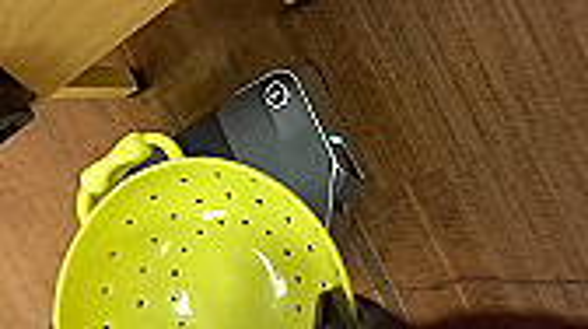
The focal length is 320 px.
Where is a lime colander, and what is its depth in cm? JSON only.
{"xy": [204, 253], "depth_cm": 16.4}
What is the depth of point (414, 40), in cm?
82.4
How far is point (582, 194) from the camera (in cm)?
76.8
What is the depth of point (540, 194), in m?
0.80
